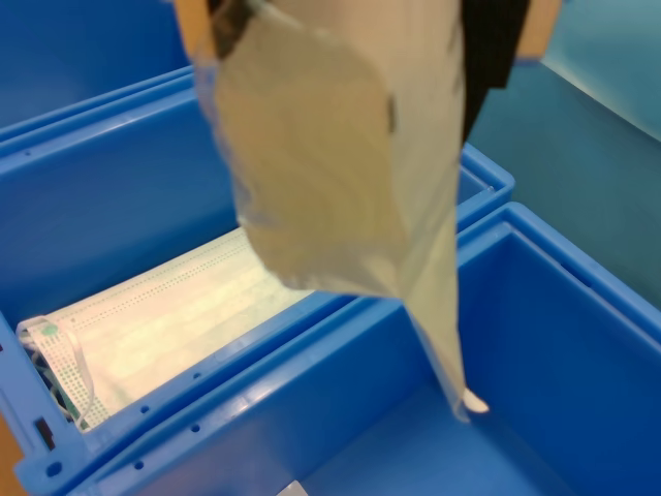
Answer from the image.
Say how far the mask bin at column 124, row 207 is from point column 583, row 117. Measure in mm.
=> 299 millimetres
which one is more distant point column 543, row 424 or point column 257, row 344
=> Point column 543, row 424
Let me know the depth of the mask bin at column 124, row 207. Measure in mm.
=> 348 millimetres
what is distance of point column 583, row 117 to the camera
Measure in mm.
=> 430 millimetres
